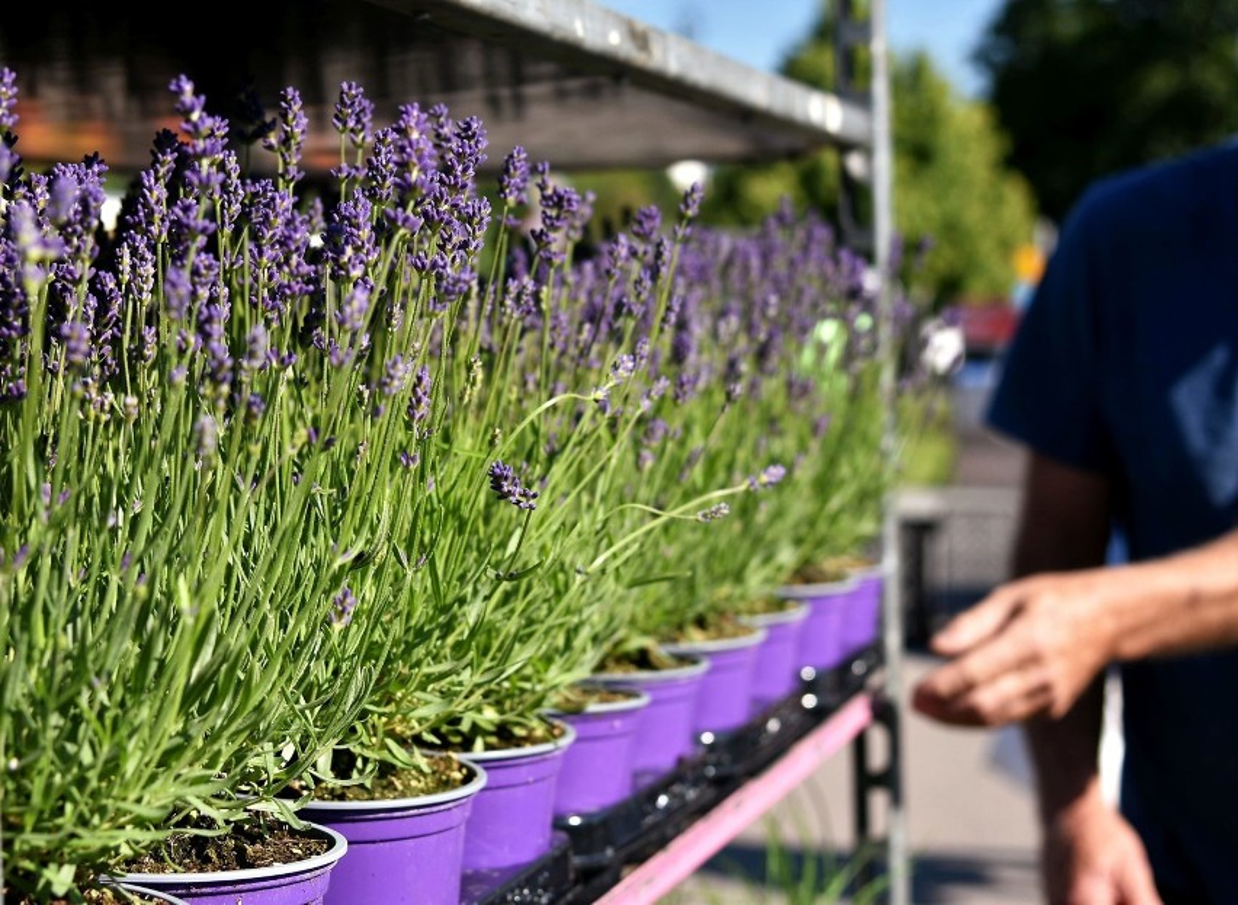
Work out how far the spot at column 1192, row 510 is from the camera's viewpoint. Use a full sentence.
The spot at column 1192, row 510 appears at a camera distance of 242 cm.
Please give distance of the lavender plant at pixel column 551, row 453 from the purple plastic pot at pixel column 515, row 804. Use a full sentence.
A string stretched from the lavender plant at pixel column 551, row 453 to the purple plastic pot at pixel column 515, row 804 would measure 25 cm.
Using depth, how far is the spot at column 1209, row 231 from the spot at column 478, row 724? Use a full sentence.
The spot at column 1209, row 231 and the spot at column 478, row 724 are 112 cm apart.
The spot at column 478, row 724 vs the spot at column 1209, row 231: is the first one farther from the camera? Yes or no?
no
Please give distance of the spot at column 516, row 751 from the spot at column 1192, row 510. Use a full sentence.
The estimated distance from the spot at column 1192, row 510 to the spot at column 516, row 751 is 96 cm.
